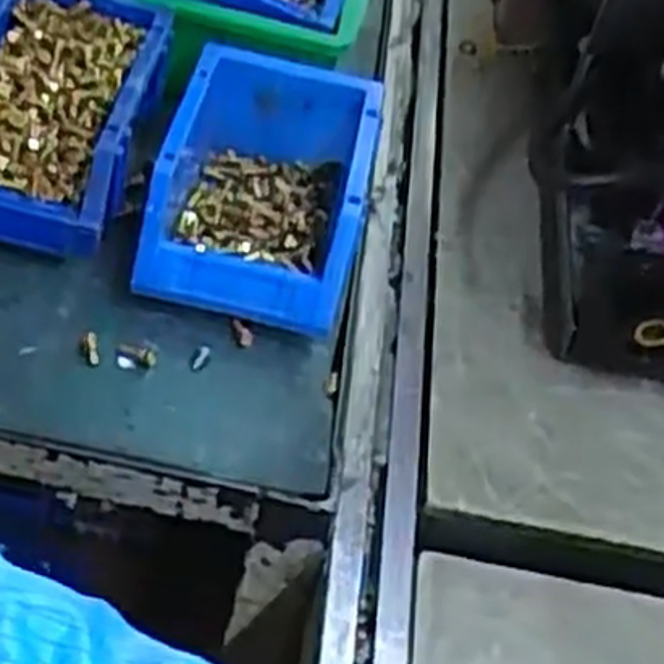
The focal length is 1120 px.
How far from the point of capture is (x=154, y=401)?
55.4 cm

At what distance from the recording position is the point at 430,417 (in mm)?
614

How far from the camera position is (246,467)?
0.537 m

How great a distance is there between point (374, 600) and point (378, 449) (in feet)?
0.276

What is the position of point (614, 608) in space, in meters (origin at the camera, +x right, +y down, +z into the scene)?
(0.135, 0.132, 0.552)

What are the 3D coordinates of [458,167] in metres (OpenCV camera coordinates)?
(0.083, -0.110, 0.751)

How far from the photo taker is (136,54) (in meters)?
0.641

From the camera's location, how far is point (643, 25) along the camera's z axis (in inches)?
30.10

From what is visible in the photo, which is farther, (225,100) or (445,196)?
(445,196)

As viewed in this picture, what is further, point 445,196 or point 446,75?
point 446,75

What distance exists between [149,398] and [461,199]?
27.5 cm

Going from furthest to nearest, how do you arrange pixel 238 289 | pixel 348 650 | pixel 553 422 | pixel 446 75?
pixel 446 75
pixel 553 422
pixel 238 289
pixel 348 650

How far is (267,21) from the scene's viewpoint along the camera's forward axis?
0.668 metres

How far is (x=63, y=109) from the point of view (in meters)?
0.605

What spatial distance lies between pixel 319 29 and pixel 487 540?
1.045ft

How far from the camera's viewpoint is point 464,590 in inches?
21.34

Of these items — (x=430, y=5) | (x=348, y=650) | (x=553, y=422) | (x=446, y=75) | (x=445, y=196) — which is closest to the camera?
(x=348, y=650)

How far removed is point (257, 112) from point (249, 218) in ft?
0.220

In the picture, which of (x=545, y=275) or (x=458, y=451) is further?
(x=545, y=275)

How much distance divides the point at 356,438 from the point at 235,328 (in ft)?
0.281

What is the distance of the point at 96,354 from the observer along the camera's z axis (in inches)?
22.17

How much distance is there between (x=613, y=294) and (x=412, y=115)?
10.37 inches

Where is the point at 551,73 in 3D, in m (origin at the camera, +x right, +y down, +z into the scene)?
(0.164, -0.194, 0.850)
